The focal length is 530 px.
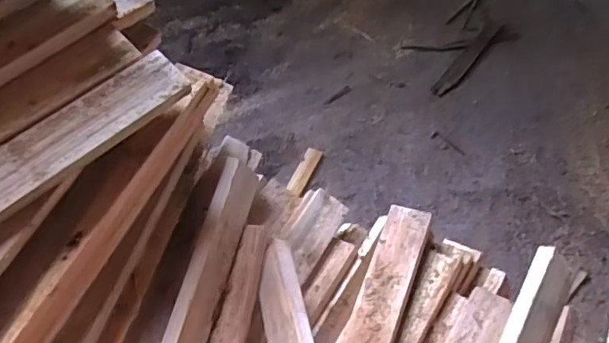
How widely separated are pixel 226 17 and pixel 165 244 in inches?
71.85

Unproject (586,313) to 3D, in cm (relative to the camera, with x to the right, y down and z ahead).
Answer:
(81.9, 41.1, 152.6)

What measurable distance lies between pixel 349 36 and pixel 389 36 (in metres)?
0.17

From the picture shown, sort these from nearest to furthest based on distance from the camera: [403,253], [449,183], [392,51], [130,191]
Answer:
[130,191] → [403,253] → [449,183] → [392,51]

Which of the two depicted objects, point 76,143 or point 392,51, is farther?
point 392,51

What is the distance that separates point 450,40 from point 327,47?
0.50 meters

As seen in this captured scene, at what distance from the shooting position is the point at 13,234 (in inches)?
17.79

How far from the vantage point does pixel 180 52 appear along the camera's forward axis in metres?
2.19

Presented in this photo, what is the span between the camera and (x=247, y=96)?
79.88 inches

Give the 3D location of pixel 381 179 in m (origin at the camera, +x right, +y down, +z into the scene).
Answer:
(0.256, 0.025, 1.760)

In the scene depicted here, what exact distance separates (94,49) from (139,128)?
9.4 centimetres

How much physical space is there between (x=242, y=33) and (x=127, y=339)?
1838 mm

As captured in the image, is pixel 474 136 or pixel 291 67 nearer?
pixel 474 136

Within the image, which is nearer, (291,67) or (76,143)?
(76,143)

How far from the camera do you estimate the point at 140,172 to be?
1.757ft

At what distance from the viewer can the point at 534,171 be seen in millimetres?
1763

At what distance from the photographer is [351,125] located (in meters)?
1.90

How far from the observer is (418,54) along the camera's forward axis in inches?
82.81

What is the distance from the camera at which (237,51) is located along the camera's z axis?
2.18 m

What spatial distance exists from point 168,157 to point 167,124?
47 millimetres

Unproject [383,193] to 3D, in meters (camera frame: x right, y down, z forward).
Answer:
(0.260, 0.072, 1.731)

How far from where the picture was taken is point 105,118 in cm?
48.9

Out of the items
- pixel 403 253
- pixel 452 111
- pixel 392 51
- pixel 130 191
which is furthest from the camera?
pixel 392 51
